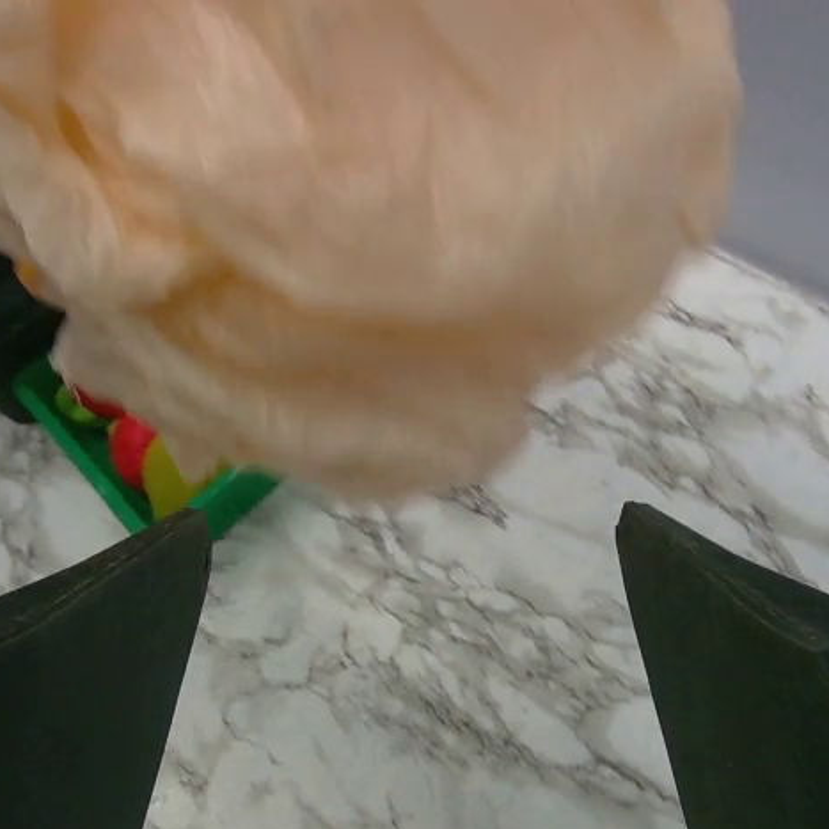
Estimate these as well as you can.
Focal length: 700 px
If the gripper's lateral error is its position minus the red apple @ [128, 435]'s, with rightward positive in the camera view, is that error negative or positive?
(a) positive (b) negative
(a) positive
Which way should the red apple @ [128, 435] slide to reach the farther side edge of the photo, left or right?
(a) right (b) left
(a) right
